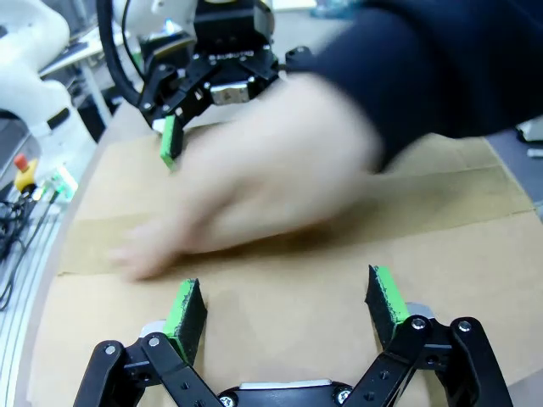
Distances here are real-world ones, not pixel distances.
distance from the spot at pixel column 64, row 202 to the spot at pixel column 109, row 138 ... 21.3 cm.
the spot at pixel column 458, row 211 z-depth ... 18.2 cm.
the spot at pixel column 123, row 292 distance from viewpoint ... 17.5 cm.
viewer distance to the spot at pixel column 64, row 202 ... 59.6 cm.
